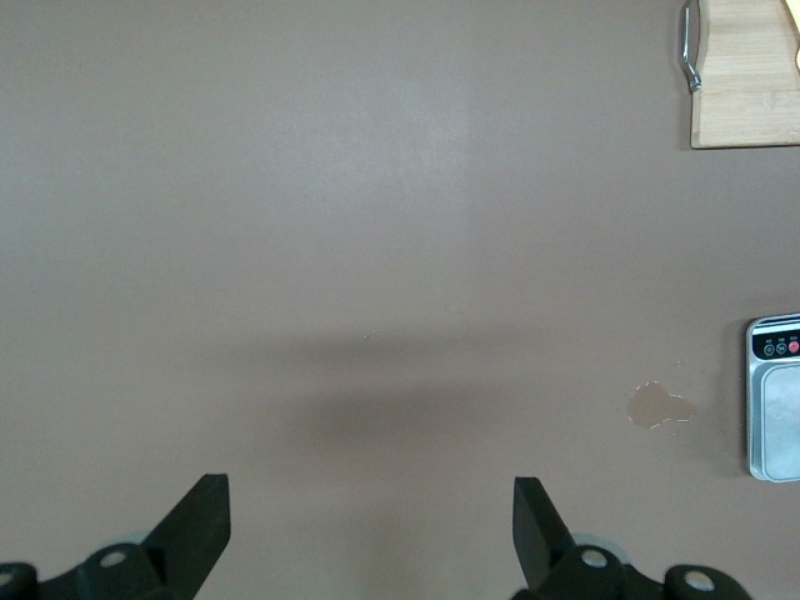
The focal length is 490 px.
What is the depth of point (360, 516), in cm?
60.3
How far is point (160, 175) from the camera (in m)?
0.535
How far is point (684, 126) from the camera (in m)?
0.542
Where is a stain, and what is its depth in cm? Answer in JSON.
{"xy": [654, 406], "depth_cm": 59.1}
